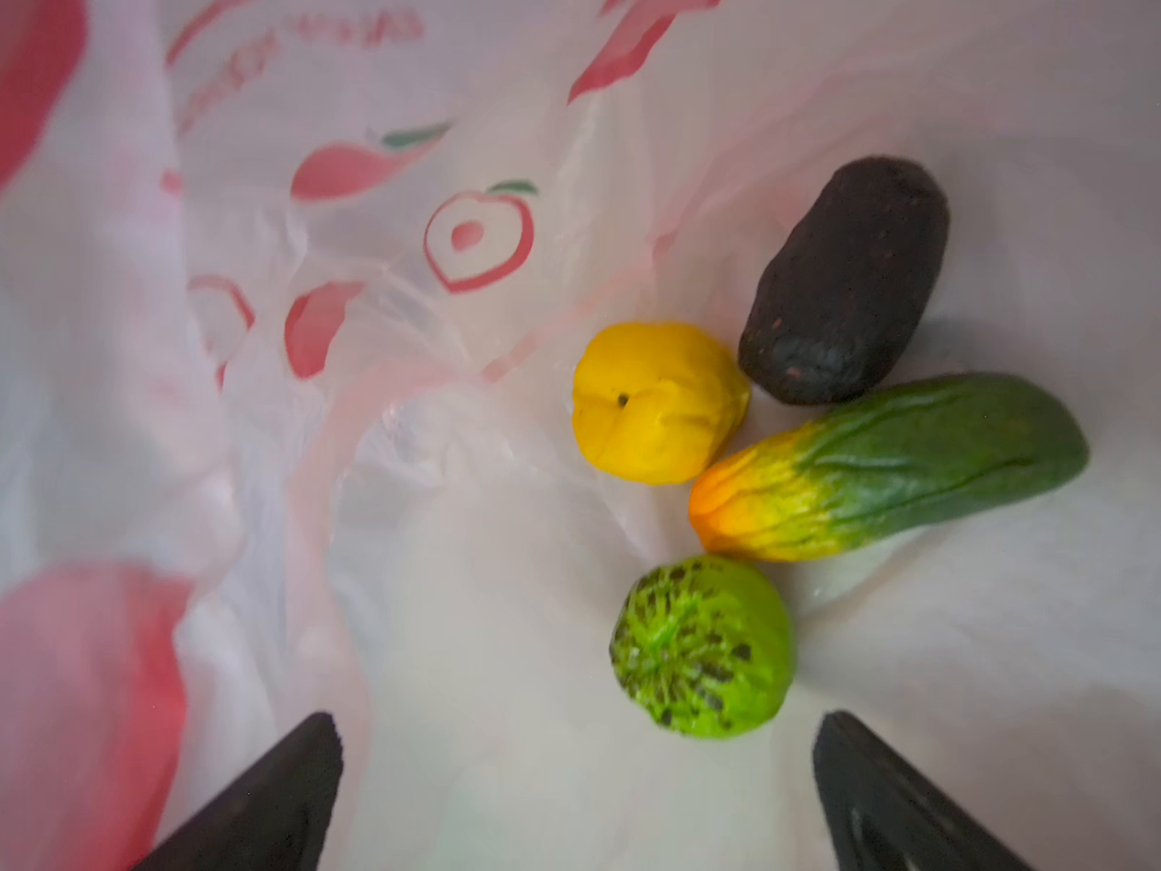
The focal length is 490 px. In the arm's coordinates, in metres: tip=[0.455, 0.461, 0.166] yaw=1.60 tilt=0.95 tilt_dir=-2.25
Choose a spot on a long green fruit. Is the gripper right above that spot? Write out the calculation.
Long green fruit: pixel (932, 451)
Going straight down, the gripper lands at: (847, 616)
Error right in the image ≈ 0.037 m
Error up in the image ≈ 0.058 m
Image right, in the arm's axes = (cos(yaw), sin(yaw)) = (cos(1.60), sin(1.60)) = (-0.029, 1.000)
Image up, in the arm's axes = (-sin(yaw), cos(yaw)) = (-1.000, -0.029)
Move = error right × image right + error up × image up = 0.037 × (-0.029, 1.000) + 0.058 × (-1.000, -0.029) = (-0.059, 0.035) m
New position = tip + move = (0.455, 0.461) + (-0.059, 0.035) = (0.396, 0.496) m
Distance to move = √((-0.059)² + 0.035²) = 0.069 m
Lined up (within 0.02 m)? 0.069 ≥ 0.02, so no
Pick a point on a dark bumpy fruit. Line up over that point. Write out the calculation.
Dark bumpy fruit: pixel (849, 279)
Going straight down, the gripper lands at: (847, 616)
Error right in the image ≈ 0.018 m
Error up in the image ≈ 0.113 m
Image right, in the arm's axes = (cos(yaw), sin(yaw)) = (cos(1.60), sin(1.60)) = (-0.029, 1.000)
Image up, in the arm's axes = (-sin(yaw), cos(yaw)) = (-1.000, -0.029)
Move = error right × image right + error up × image up = 0.018 × (-0.029, 1.000) + 0.113 × (-1.000, -0.029) = (-0.114, 0.015) m
New position = tip + move = (0.455, 0.461) + (-0.114, 0.015) = (0.341, 0.476) m
Distance to move = √((-0.114)² + 0.015²) = 0.115 m
Lined up before the move (within 0.02 m)? 0.115 ≥ 0.02, so no
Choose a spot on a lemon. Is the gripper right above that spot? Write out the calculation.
Lemon: pixel (660, 388)
Going straight down, the gripper lands at: (847, 616)
Error right in the image ≈ -0.048 m
Error up in the image ≈ 0.085 m
Image right, in the arm's axes = (cos(yaw), sin(yaw)) = (cos(1.60), sin(1.60)) = (-0.029, 1.000)
Image up, in the arm's axes = (-sin(yaw), cos(yaw)) = (-1.000, -0.029)
Move = error right × image right + error up × image up = -0.048 × (-0.029, 1.000) + 0.085 × (-1.000, -0.029) = (-0.084, -0.050) m
New position = tip + move = (0.455, 0.461) + (-0.084, -0.050) = (0.371, 0.411) m
Distance to move = √((-0.084)² + (-0.050)²) = 0.098 m
Lined up (within 0.02 m)? 0.098 ≥ 0.02, so no
